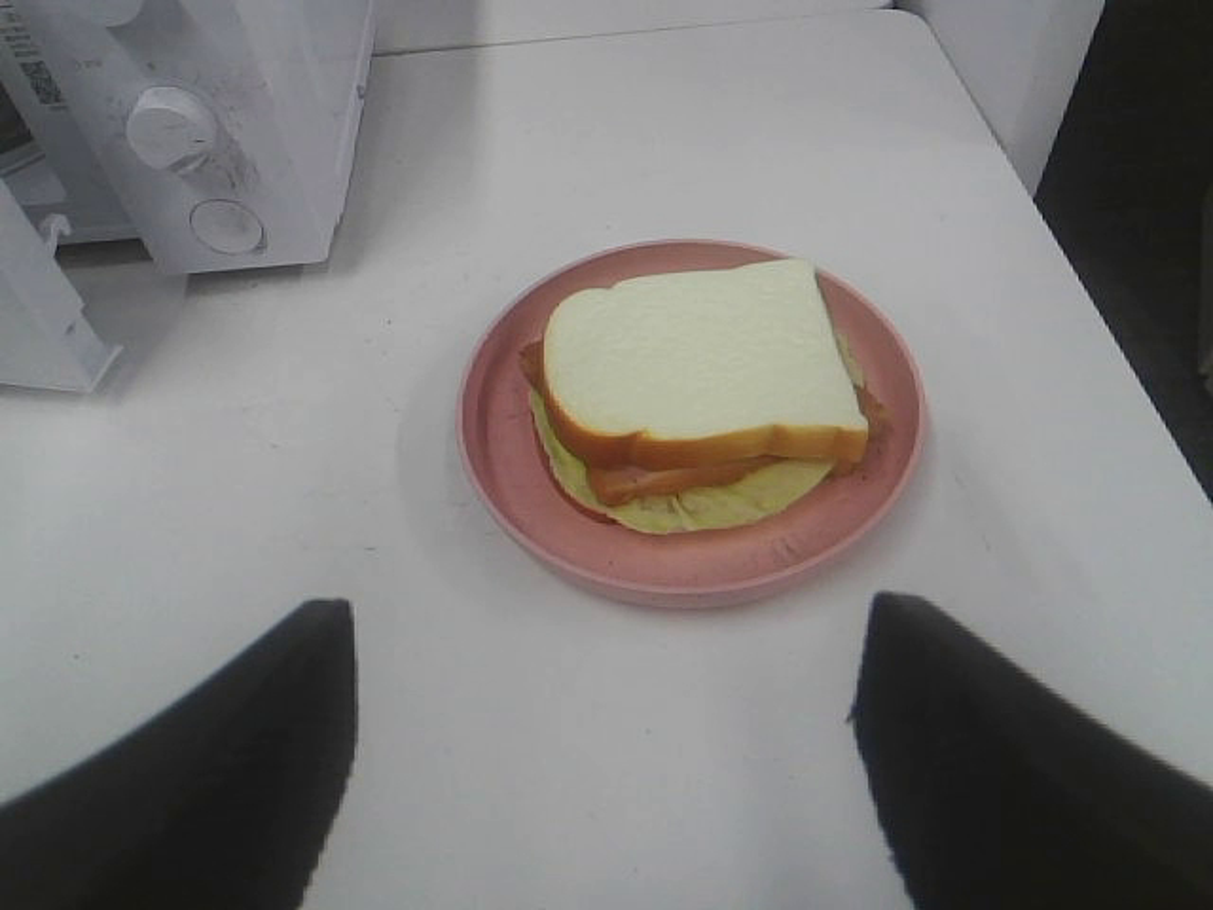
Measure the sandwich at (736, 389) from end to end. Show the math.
Actual size ≈ 13.9 cm
Endpoints: (539, 435), (853, 363)
Size in the image = √((853 − 539)² + (435 − 363)²) = 322 px
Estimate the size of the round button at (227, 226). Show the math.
Actual size ≈ 3.5 cm
Endpoints: (192, 226), (262, 226)
Size in the image = 262 − 192 = 70 px
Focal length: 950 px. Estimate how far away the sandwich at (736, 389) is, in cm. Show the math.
Depth = focal length × actual size / size in the image = 950 × 13.9 / 322 = 41.0 cm
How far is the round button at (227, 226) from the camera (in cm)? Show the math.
Depth = focal length × actual size / size in the image = 950 × 3.5 / 70 = 47.5 cm
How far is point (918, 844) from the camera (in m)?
0.104
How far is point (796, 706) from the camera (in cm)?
36.3
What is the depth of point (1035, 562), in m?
0.397
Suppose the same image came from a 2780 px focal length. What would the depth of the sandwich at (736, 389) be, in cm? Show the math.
Depth = focal length × actual size / size in the image = 2780 × 13.9 / 322 = 120.0 cm
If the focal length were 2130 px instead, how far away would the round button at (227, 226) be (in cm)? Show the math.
Depth = focal length × actual size / size in the image = 2130 × 3.5 / 70 = 106.5 cm
